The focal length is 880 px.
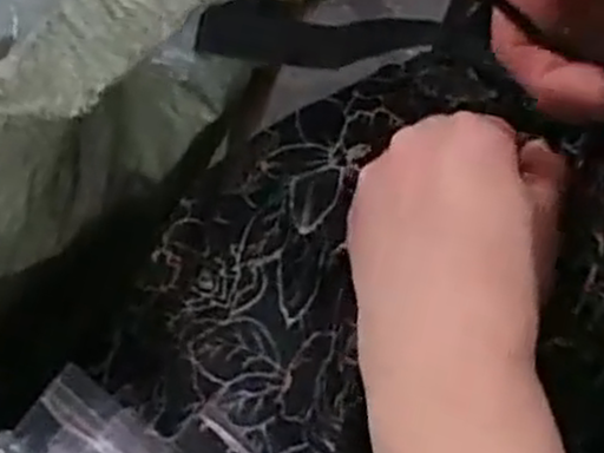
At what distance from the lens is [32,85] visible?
0.43 metres

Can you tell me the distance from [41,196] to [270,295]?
0.15 m

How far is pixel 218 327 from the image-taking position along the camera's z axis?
475 mm

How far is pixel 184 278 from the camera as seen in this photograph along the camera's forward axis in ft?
1.66

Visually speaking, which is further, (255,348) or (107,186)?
(107,186)

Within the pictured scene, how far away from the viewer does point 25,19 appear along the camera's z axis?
0.62 m

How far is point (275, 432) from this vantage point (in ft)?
1.46

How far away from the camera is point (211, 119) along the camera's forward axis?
69.5 centimetres

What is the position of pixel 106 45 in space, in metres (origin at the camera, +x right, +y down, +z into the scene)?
(-0.099, -0.091, 0.430)

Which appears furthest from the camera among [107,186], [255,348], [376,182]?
[107,186]

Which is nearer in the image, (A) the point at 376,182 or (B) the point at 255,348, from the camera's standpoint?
(A) the point at 376,182

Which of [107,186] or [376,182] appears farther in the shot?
[107,186]

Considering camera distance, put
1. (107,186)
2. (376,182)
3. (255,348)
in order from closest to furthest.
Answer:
1. (376,182)
2. (255,348)
3. (107,186)

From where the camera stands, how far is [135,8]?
0.42 metres

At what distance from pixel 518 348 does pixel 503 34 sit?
0.12 metres

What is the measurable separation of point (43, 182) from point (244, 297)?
138 mm

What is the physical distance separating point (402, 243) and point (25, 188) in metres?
0.26

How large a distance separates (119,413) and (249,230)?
14.7cm

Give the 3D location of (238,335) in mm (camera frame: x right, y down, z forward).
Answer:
(-34, 56, 470)

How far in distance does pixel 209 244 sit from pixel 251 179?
1.74 inches

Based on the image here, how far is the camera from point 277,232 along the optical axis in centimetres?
47.4

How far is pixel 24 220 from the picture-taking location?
19.65 inches

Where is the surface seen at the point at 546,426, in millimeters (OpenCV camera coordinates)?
(69, 57, 282)
